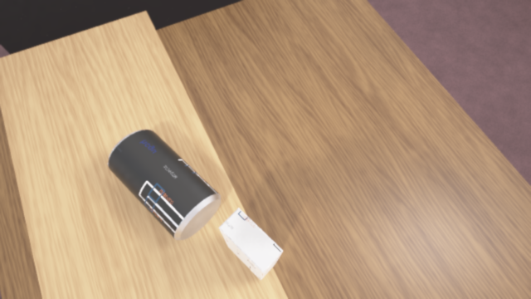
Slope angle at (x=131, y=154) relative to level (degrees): 9°
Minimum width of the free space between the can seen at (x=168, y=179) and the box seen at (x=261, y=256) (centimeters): 3.7 centimetres
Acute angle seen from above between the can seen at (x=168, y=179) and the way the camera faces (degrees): 51°
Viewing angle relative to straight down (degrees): 25°
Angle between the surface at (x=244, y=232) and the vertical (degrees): 90°
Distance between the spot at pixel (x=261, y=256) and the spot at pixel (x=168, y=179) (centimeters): 13.5 centimetres
